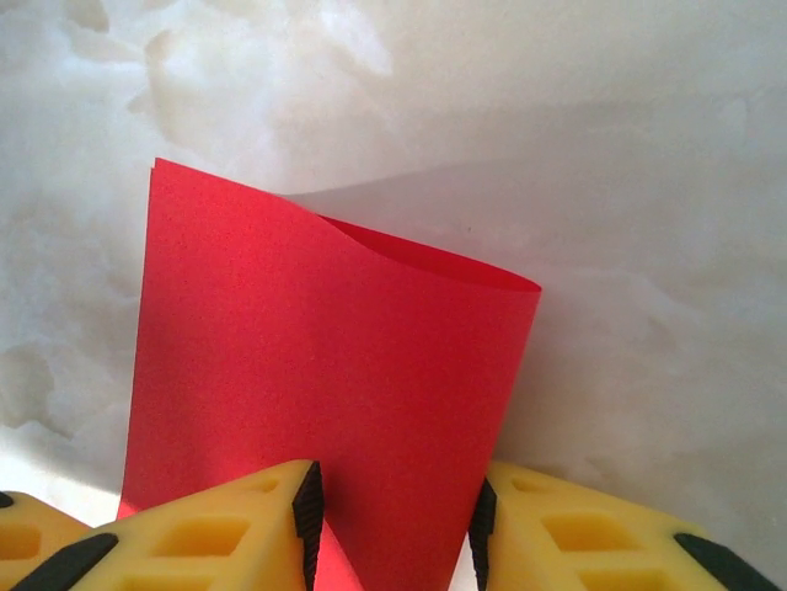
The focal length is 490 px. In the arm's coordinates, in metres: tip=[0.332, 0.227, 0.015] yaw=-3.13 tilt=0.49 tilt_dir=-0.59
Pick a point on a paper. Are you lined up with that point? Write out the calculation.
Paper: at (304, 335)
Where the gripper would land: (396, 483)
Error right in the picture ≈ -0.021 m
Error up in the picture ≈ 0.026 m
Picture right, in the arm's axes = (cos(yaw), sin(yaw)) = (cos(-3.13), sin(-3.13)) = (-1.000, -0.012)
Picture up, in the arm's axes = (-sin(yaw), cos(yaw)) = (0.012, -1.000)
Move = error right × picture right + error up × picture up = -0.021 × (-1.000, -0.012) + 0.026 × (0.012, -1.000) = (0.021, -0.026) m
Target = tip + move = (0.332, 0.227) + (0.021, -0.026) = (0.353, 0.201) m
Distance to move = √(0.021² + (-0.026)²) = 0.033 m
Lined up (within 0.02 m)? 0.033 ≥ 0.02, so no
